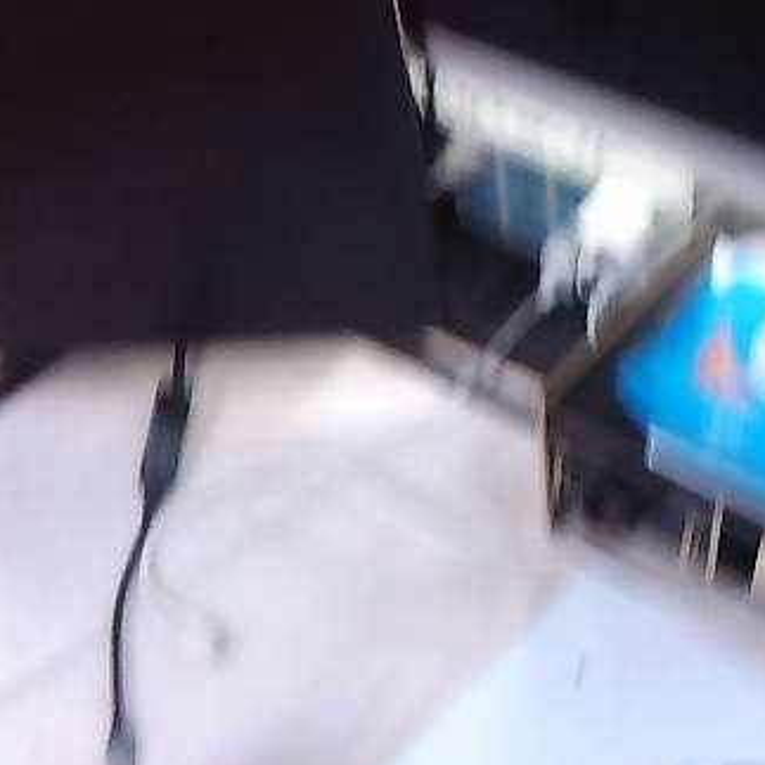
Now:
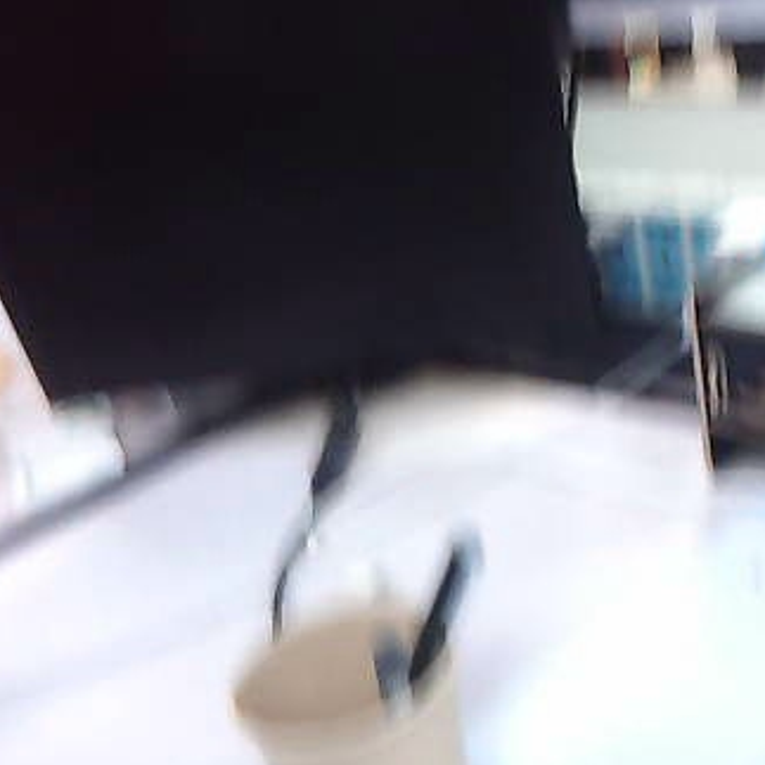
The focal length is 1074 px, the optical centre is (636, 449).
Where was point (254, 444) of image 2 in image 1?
[73, 392]
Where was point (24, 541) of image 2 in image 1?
out of view
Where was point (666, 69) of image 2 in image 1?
out of view
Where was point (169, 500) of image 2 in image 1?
out of view
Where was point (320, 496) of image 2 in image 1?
[153, 505]
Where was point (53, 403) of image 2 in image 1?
out of view
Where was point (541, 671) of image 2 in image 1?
out of view
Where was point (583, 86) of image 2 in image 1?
out of view
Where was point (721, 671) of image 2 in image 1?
out of view
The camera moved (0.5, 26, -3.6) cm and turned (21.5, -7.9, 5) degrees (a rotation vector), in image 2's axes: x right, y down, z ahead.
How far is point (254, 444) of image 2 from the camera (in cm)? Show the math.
Match in image 1: (73, 392)
Lens distortion: small
Without the rotation = (73, 392) rotated by (-21.5, 7.9, -5) degrees = (239, 843)
Shift in y = 843 - 444 = 399 px
Pixels from centre = 843 - 449 = 394 px
Depth = (focal length * move down - pixels from centre * move ahead) / shift = (1074 * 26 - 394 * (-3.6)) / 399 = (27924 - (-1418.4)) / 399 = 29342.4 / 399 = 73.5 cm
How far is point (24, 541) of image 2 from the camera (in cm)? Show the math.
Match in image 1: out of view, so can't triangulate
Estimated depth ~ 65.6 cm
